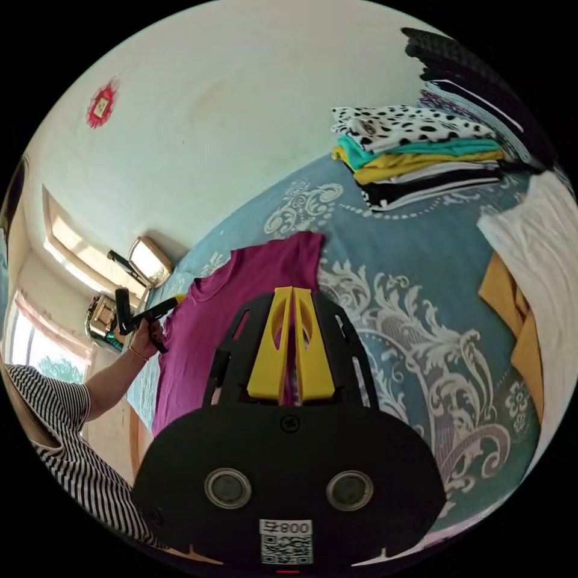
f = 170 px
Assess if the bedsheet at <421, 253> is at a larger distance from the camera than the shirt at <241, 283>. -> No
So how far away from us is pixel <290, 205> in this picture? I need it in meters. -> I'd estimate 0.434 m.
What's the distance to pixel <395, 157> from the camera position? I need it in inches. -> Its depth is about 6.8 in.
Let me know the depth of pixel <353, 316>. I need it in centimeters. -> Depth: 19.0 cm.
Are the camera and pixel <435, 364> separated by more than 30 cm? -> No
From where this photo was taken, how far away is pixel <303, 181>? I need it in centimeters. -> The camera is 47.4 cm from pixel <303, 181>.
